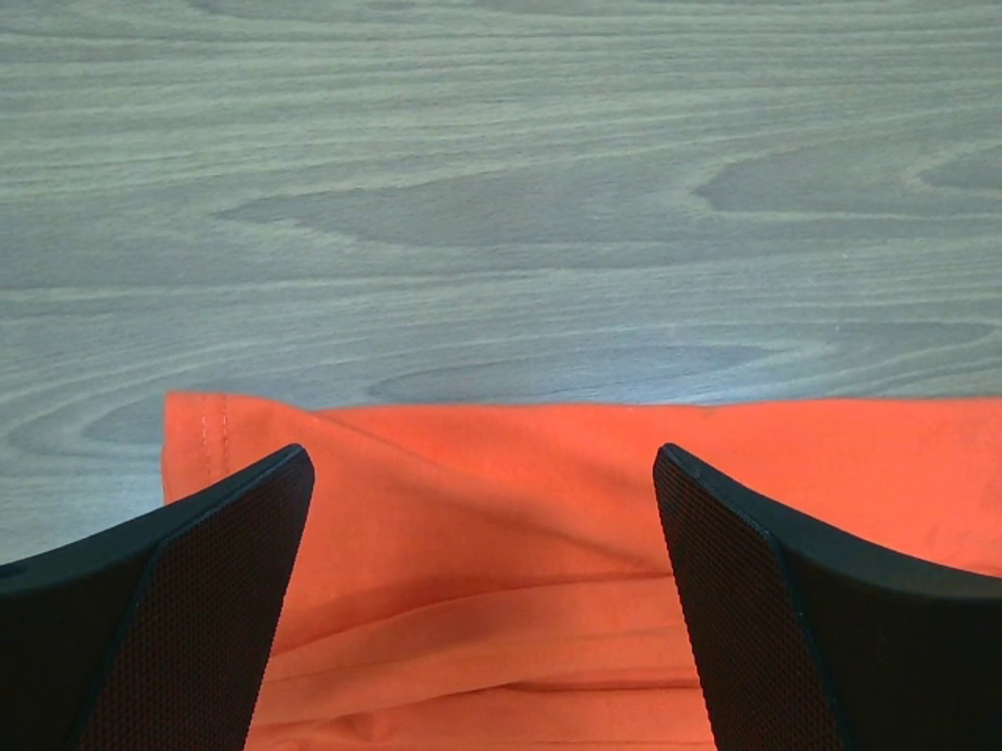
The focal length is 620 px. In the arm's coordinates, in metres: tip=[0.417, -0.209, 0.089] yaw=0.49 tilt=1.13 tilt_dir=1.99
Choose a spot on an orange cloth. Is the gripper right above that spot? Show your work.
Orange cloth: pixel (481, 601)
Going straight down, the gripper lands at: (461, 484)
Gap right in the picture ≈ 0.007 m
Gap up in the picture ≈ -0.039 m
Picture right, in the arm's axes = (cos(yaw), sin(yaw)) = (cos(0.49), sin(0.49)) = (0.882, 0.471)
Picture up, in the arm's axes = (-sin(yaw), cos(yaw)) = (-0.471, 0.882)
Move = gap right × picture right + gap up × picture up = 0.007 × (0.882, 0.471) + (-0.039) × (-0.471, 0.882) = (0.025, -0.031) m
Target = tip + move = (0.417, -0.209) + (0.025, -0.031) = (0.442, -0.240) m
Length of the move = √(0.025² + (-0.031)²) = 0.040 m
Lined up (within 0.02 m)? 0.040 ≥ 0.02, so no
